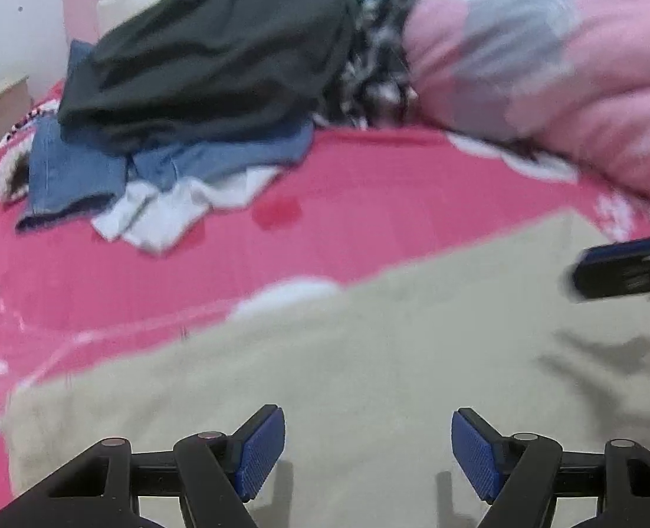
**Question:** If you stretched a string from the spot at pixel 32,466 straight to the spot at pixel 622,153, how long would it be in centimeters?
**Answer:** 56.4 centimetres

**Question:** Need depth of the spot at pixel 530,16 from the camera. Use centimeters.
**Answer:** 41.2 centimetres

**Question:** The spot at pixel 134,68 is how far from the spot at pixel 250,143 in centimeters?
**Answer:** 17.5 centimetres

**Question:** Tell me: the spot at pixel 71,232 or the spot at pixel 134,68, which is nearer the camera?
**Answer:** the spot at pixel 71,232

